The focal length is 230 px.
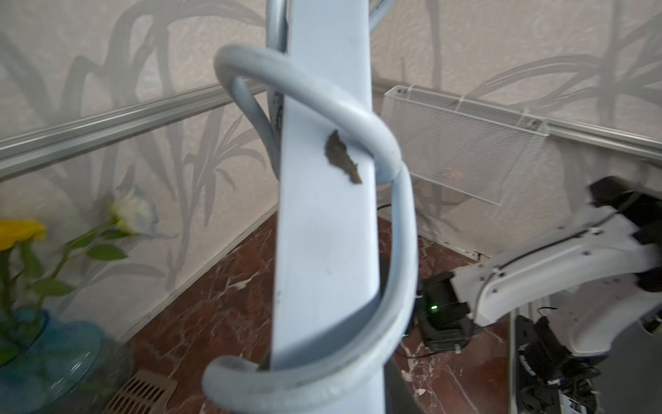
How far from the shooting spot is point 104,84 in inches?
13.80

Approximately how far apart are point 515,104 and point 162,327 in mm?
943

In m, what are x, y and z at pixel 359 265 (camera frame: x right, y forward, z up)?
(0.008, 0.060, -0.014)

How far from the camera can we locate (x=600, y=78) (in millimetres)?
464

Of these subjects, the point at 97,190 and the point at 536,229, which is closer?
the point at 97,190

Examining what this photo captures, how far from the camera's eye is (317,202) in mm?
63

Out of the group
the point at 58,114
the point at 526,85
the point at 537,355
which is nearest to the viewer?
the point at 58,114

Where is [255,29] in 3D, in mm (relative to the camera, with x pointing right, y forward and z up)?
(-172, 536, 383)

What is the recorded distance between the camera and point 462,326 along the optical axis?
30.6 centimetres

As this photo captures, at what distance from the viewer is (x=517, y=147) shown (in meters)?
0.560

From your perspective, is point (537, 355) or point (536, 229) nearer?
point (537, 355)

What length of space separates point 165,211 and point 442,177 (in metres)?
0.687

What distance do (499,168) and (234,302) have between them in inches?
29.29

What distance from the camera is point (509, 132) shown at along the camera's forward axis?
55.6cm

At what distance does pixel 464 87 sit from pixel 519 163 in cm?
22.4

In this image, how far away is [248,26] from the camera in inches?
20.46

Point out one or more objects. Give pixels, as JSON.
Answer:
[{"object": "cord", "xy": [403, 229]}]

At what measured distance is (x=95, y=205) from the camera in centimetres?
39.4
